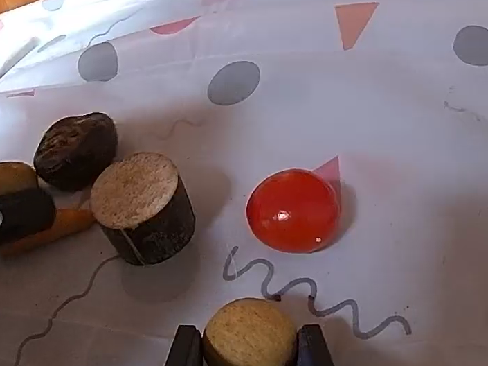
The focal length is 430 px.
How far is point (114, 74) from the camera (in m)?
0.248
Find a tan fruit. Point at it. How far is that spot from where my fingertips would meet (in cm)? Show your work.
Where the fingertips would meet: at (251, 341), depth ≈ 12.9 cm
Tan fruit: at (250, 342), depth ≈ 10.9 cm
Ahead = object depth − fingertip depth = 10.9 − 12.9 = -2.0 cm
Right of the fingertips ≈ 0.0 cm
Down from the fingertips ≈ -0.5 cm
Total distance = √(ahead² + right² + down²) = √((-2.0)² + 0.0² + (-0.5)²) = 2.1 cm
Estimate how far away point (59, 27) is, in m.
0.354
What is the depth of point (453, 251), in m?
0.133
